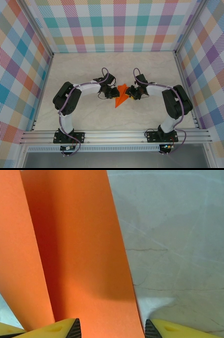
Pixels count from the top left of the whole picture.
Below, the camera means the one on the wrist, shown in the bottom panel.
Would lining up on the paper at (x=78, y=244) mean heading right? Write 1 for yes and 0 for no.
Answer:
0
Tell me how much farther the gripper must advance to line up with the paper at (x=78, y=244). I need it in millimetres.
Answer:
roughly 20 mm
